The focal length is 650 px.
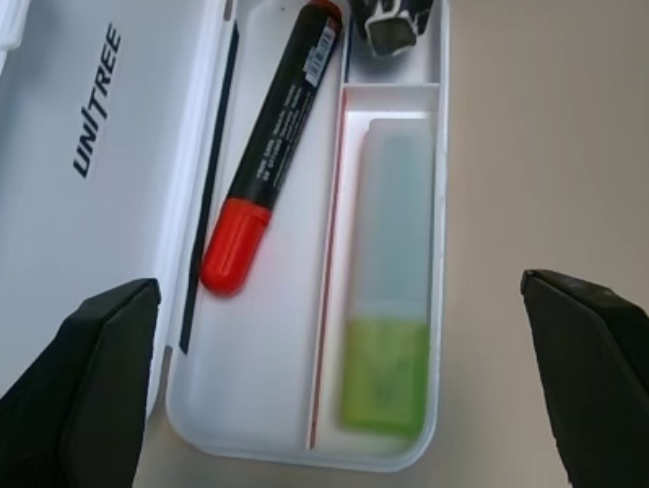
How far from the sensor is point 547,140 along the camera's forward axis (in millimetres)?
244

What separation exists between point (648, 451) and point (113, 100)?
0.18 meters

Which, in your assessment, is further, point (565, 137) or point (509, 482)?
point (565, 137)

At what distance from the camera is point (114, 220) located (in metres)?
0.20

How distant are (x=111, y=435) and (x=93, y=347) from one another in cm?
1.4

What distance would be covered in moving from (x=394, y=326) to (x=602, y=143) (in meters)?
0.11

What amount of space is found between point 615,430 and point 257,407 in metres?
0.14

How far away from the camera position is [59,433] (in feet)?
0.26

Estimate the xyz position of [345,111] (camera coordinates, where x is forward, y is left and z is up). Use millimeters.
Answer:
(253, -8, 51)

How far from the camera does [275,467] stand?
0.20 m

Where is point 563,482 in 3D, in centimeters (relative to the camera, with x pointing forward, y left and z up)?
(19.4, -7.2, -7.2)

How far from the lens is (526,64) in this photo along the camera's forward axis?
258mm

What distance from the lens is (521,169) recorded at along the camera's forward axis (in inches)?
9.44

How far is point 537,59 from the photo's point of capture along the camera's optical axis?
10.18 inches

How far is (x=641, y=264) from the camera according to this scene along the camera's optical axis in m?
0.22

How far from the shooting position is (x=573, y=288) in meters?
0.11

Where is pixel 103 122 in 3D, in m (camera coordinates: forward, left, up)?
(0.199, 0.069, 0.038)

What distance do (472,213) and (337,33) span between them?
0.297 feet

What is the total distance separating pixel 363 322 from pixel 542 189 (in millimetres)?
84

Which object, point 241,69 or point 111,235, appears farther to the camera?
point 241,69
